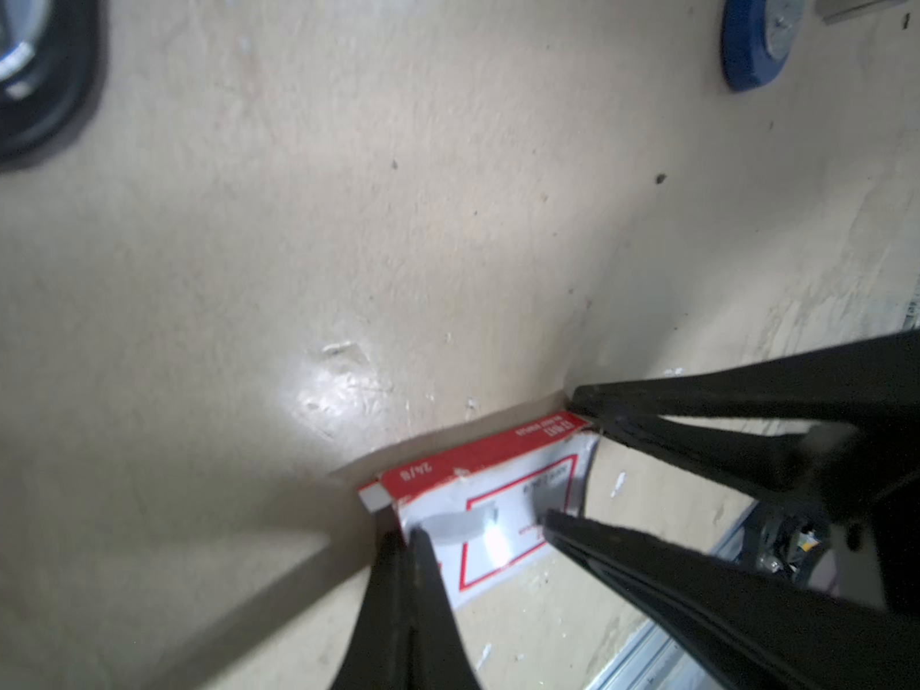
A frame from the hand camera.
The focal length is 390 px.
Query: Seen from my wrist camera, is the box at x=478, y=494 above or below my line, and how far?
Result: 0.7 cm up.
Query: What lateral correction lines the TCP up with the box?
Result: 2.0 cm right.
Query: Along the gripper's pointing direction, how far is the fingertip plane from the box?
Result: 1.1 cm.
